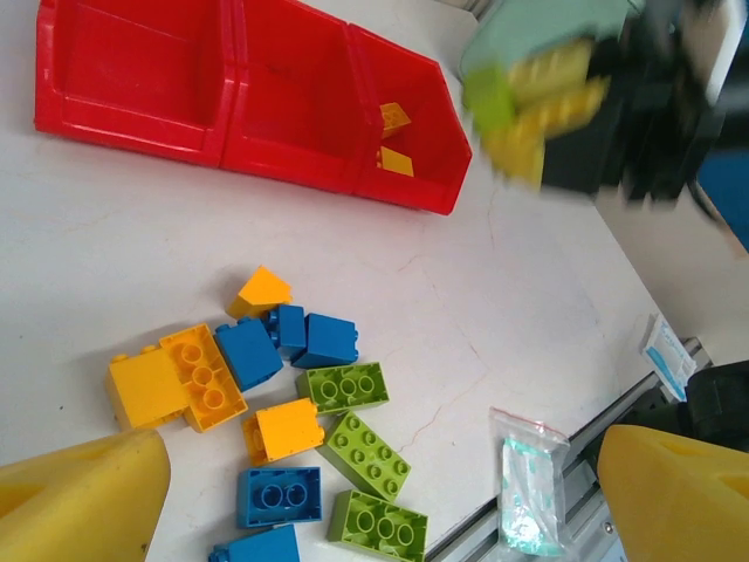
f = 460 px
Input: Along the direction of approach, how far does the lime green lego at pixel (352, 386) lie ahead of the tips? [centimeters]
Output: 20.3 centimeters.
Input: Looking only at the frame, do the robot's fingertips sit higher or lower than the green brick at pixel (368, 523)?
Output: Higher.
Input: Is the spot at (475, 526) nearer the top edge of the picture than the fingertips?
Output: No.
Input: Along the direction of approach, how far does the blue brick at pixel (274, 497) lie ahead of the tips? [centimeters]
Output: 12.6 centimeters.
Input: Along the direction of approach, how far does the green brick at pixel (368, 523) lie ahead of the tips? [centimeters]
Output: 13.3 centimeters.
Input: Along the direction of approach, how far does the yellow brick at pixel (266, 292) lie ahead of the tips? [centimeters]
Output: 22.1 centimeters.
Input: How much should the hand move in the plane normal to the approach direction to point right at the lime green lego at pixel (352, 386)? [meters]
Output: Left: 0.019 meters and down: 0.146 meters.
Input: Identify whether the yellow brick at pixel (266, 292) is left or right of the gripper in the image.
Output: Left.
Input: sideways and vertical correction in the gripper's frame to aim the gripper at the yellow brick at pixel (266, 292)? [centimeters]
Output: Left: 8.0 centimeters and down: 7.7 centimeters.
